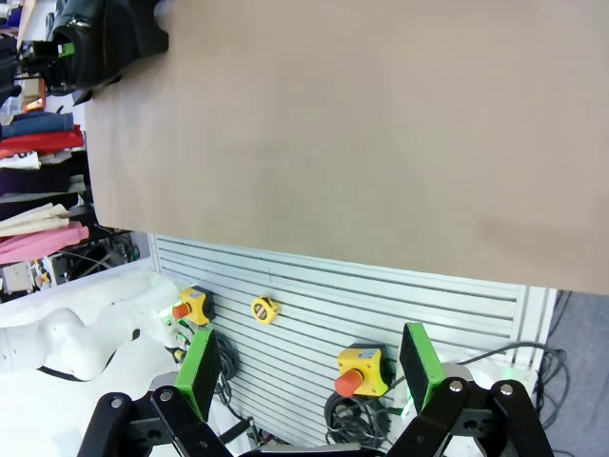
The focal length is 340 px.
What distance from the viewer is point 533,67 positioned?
0.810ft

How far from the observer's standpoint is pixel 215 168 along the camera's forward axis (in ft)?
1.767

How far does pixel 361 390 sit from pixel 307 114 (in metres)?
0.459

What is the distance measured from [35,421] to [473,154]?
1.950 metres

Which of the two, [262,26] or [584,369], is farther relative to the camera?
[584,369]

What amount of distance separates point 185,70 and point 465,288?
22.97 inches

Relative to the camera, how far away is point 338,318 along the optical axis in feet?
2.083

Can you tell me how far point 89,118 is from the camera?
0.843 meters

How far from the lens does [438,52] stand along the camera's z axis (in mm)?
300

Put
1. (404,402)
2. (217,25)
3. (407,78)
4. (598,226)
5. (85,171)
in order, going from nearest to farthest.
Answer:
(598,226)
(407,78)
(217,25)
(404,402)
(85,171)

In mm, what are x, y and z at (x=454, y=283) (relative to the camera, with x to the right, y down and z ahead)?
(226, 75, 484)

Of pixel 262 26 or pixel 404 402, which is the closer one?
pixel 262 26

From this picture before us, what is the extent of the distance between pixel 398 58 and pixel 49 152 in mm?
1792

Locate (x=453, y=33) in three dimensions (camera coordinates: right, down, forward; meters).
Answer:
(0.150, -0.201, 0.284)

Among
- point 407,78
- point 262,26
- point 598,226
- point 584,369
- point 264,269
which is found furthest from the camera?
point 584,369

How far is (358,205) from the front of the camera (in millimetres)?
400

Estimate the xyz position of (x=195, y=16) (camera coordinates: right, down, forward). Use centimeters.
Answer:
(-18.7, -37.3, 49.2)

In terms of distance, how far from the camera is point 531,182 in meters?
0.278

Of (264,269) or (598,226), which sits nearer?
(598,226)

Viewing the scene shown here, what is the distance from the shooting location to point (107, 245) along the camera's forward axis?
3253 mm

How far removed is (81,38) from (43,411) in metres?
1.653

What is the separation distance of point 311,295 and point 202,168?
312 mm

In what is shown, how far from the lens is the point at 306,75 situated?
0.399 metres
